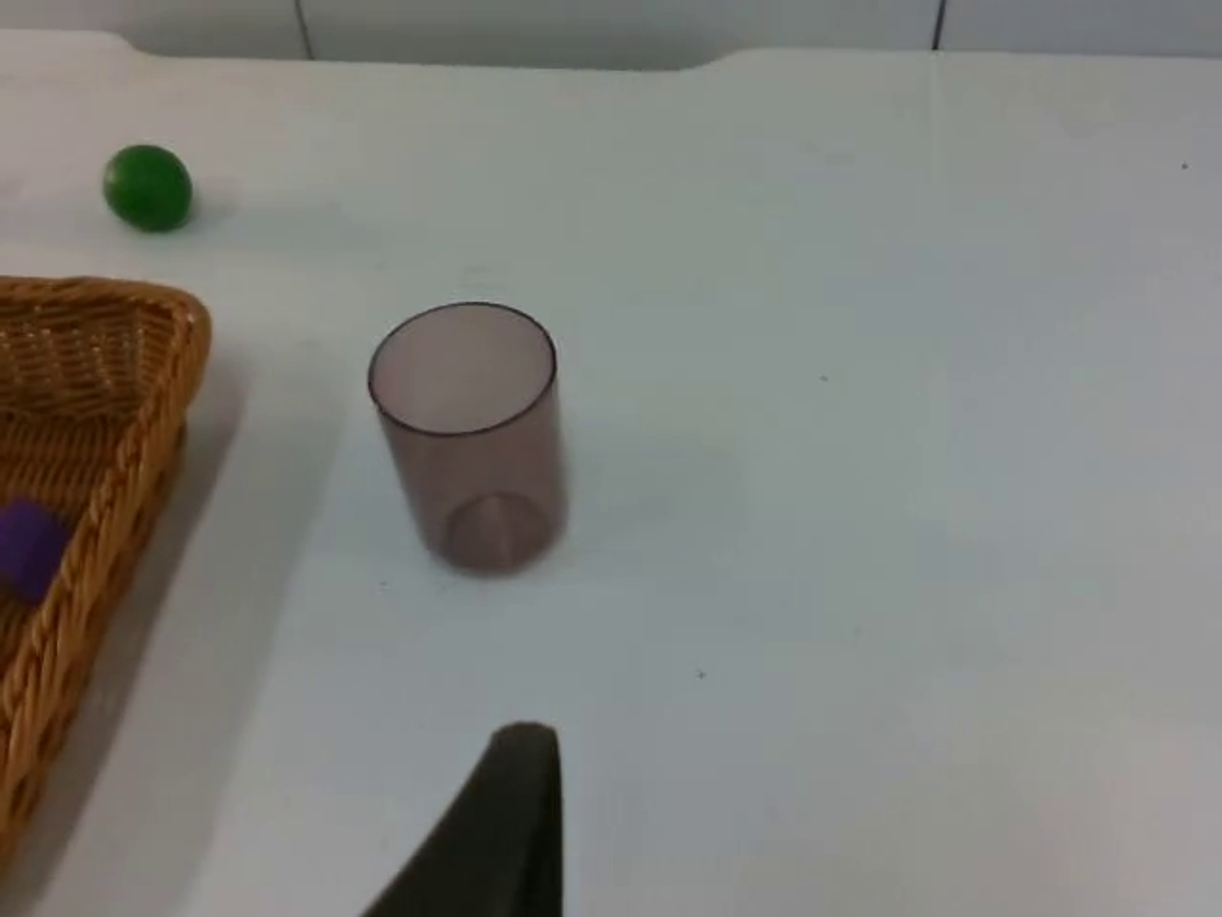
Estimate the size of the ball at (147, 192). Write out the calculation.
Physical size ≈ 4.3 cm
Opposite edges: (147, 146), (147, 230)
Size in the image = 230 - 146 = 84 px
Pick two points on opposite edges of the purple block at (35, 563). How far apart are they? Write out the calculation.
Physical size ≈ 4.0 cm
Opposite edges: (35, 503), (35, 602)
Size in the image = 602 - 503 = 99 px
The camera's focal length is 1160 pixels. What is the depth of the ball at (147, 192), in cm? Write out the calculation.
Distance from the camera = focal length * physical size / size in the image = 1160 * 4.3 / 84 = 59.4 cm
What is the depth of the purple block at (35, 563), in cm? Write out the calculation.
Distance from the camera = focal length * physical size / size in the image = 1160 * 4.0 / 99 = 46.9 cm
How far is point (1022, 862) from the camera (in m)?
0.39
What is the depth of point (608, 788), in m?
0.42
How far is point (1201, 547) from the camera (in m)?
0.48
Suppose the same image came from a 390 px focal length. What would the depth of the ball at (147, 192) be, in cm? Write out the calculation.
Distance from the camera = focal length * physical size / size in the image = 390 * 4.3 / 84 = 20.0 cm
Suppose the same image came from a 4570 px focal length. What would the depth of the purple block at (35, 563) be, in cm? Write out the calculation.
Distance from the camera = focal length * physical size / size in the image = 4570 * 4.0 / 99 = 184.6 cm
